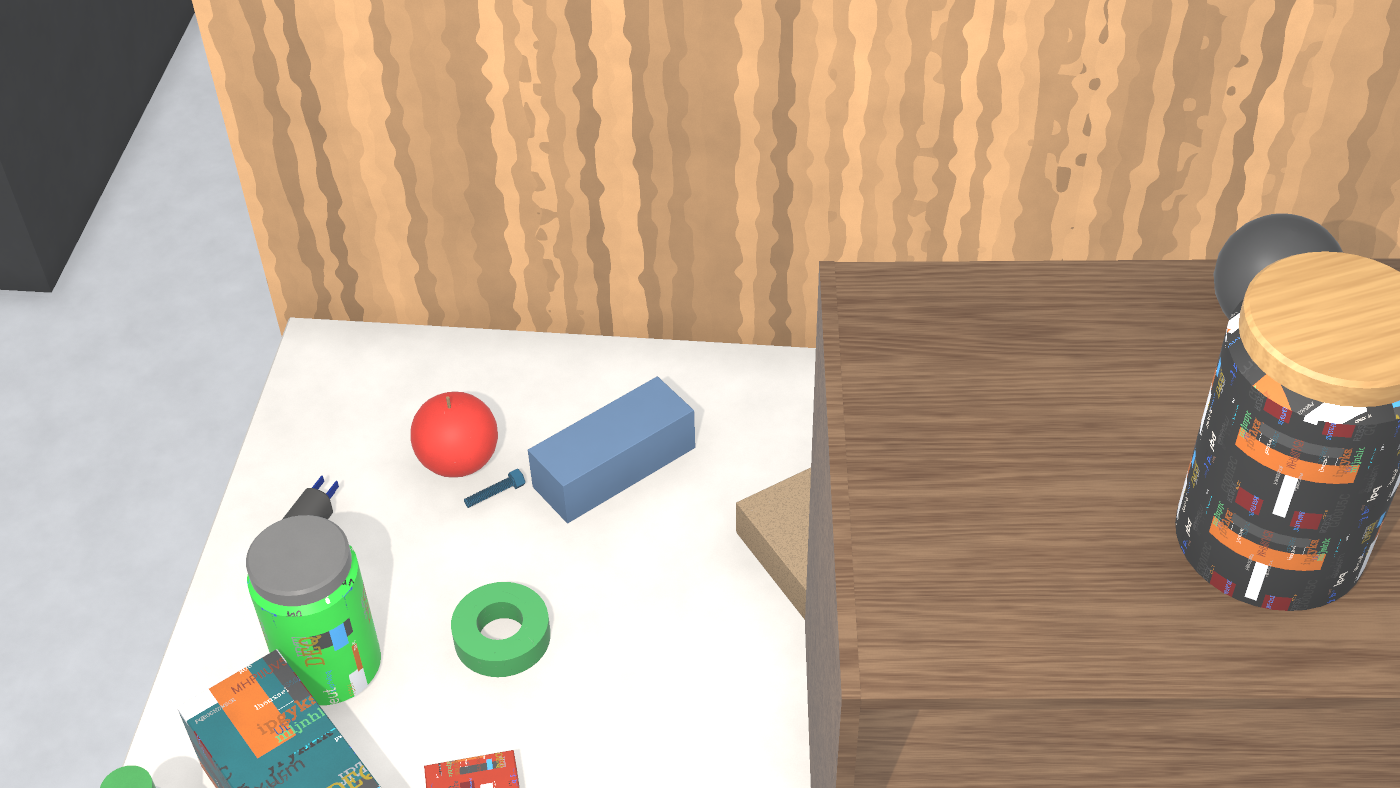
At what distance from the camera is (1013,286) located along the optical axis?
3.207ft

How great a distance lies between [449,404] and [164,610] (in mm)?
904

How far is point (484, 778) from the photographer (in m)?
1.138

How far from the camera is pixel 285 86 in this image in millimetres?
1289

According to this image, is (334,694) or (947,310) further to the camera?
(334,694)

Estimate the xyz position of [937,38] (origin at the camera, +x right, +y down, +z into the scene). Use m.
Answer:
(0.160, -0.240, 1.202)

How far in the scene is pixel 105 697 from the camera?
197.9cm

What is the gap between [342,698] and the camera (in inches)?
47.07

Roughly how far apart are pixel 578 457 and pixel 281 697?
285mm

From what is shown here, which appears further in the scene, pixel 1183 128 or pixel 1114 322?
pixel 1183 128

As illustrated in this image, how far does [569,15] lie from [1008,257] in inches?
14.81

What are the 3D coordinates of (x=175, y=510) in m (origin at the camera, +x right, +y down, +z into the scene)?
(-0.637, 0.142, 2.163)

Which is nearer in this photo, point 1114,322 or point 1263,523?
point 1263,523

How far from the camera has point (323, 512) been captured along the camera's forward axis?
129.7 cm

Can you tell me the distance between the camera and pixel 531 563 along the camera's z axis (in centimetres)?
128.3

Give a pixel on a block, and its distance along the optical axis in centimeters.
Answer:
(612, 449), 130.0 centimeters

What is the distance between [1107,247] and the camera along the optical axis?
132.1 cm

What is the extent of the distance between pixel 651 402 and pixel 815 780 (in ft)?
1.169
